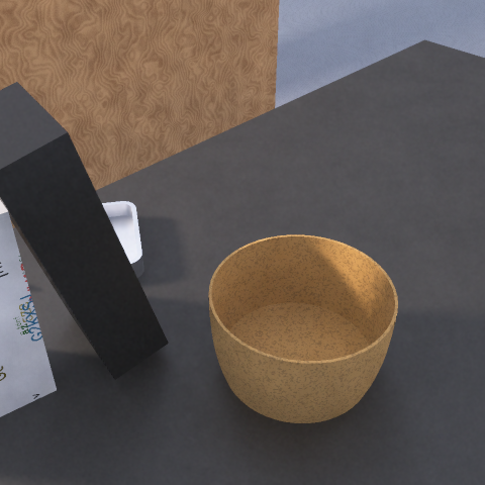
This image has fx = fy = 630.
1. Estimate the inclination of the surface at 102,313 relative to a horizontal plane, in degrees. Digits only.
90
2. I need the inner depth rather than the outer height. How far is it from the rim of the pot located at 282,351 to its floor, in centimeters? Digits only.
6.5
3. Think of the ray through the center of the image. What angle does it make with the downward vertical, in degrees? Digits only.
52
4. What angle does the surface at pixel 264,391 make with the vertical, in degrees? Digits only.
6
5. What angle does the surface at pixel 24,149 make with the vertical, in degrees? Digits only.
77
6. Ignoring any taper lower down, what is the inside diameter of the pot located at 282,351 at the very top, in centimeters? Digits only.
12.8
